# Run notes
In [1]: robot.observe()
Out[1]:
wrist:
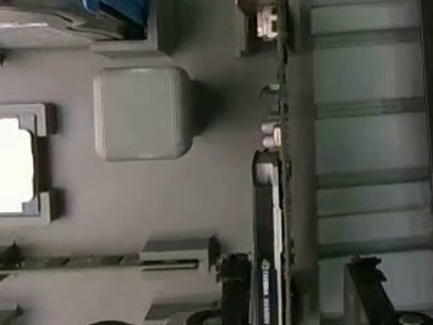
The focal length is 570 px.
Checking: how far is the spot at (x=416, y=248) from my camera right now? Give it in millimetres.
318 millimetres
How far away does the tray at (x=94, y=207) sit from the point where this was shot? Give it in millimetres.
329 millimetres
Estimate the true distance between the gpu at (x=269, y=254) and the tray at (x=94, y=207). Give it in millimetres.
124 millimetres
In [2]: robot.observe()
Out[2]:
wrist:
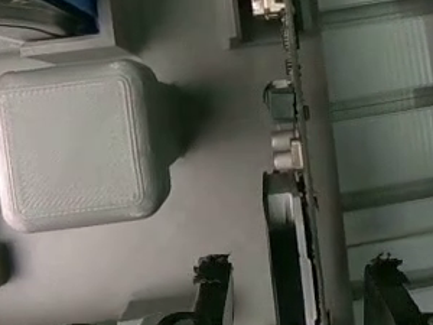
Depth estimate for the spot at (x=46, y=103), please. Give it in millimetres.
100 millimetres
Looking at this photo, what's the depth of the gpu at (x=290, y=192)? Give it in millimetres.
167 millimetres
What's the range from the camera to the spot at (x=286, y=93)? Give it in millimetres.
170 millimetres
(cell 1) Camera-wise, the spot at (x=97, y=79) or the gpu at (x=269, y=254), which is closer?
the spot at (x=97, y=79)
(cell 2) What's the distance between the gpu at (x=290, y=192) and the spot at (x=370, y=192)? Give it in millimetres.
90 millimetres
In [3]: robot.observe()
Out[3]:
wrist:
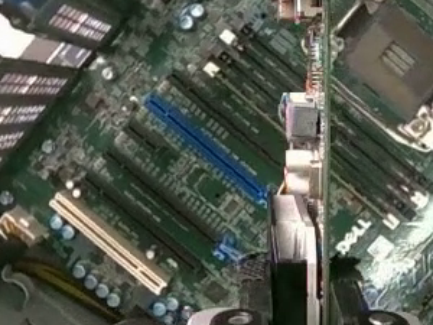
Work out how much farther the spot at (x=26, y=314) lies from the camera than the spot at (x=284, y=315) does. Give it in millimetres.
180 millimetres
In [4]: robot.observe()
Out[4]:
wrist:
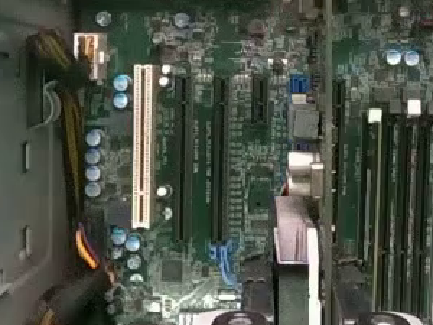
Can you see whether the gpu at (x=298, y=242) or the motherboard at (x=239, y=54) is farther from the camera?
the motherboard
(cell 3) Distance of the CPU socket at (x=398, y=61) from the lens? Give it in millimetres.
334 millimetres
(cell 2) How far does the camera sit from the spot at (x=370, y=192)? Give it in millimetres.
244 millimetres
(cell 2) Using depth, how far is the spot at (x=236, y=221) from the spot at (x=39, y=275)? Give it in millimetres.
86 millimetres
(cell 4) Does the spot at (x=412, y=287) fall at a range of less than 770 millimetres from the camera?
yes
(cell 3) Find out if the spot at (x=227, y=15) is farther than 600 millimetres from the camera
no
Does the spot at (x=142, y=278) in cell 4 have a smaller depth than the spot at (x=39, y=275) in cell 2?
no
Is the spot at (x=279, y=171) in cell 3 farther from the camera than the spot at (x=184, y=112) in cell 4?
yes
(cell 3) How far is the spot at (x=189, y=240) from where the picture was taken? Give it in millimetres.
359 millimetres
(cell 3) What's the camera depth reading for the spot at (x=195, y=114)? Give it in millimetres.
350 millimetres
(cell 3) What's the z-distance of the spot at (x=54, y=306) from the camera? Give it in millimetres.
342 millimetres
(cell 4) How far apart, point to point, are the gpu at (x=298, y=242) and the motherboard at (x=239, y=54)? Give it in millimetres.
178 millimetres
